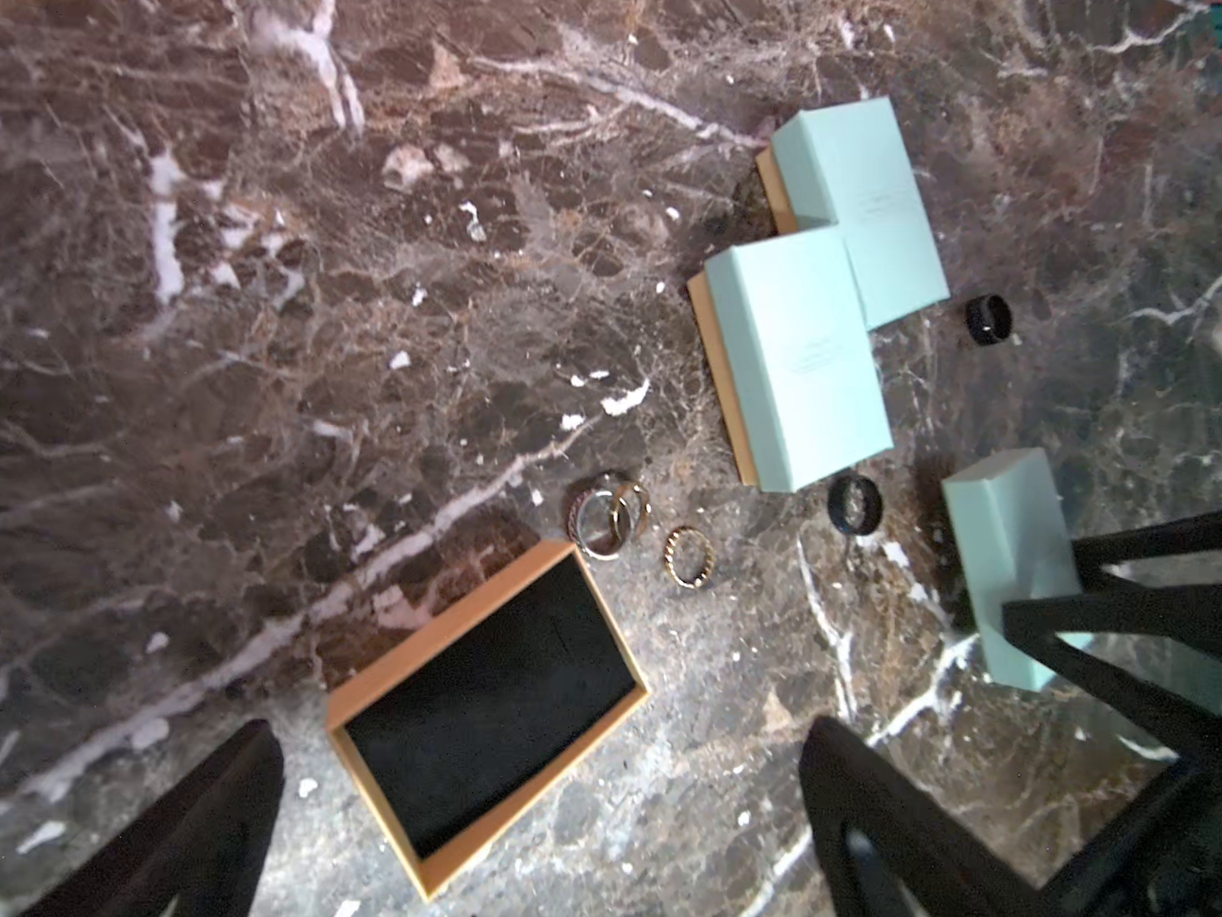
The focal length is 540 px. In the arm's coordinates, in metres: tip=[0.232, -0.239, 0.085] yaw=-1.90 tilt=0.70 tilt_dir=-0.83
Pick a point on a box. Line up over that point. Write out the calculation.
Box: pixel (483, 707)
Going straight down, the gripper lands at: (463, 670)
Offset right in the picture ≈ 0.005 m
Offset up in the picture ≈ -0.010 m
Picture right, in the arm's axes = (cos(yaw), sin(yaw)) = (cos(-1.90), sin(-1.90)) = (-0.323, -0.946)
Picture up, in the arm's axes = (-sin(yaw), cos(yaw)) = (0.946, -0.323)
Move = offset right × picture right + offset up × picture up = 0.005 × (-0.323, -0.946) + (-0.010) × (0.946, -0.323) = (-0.011, -0.001) m
Goal = tip + move = (0.232, -0.239) + (-0.011, -0.001) = (0.221, -0.240) m
Length of the move = √((-0.011)² + (-0.001)²) = 0.011 m
Lined up before moving (within 0.02 m)? 0.011 < 0.02, so yes
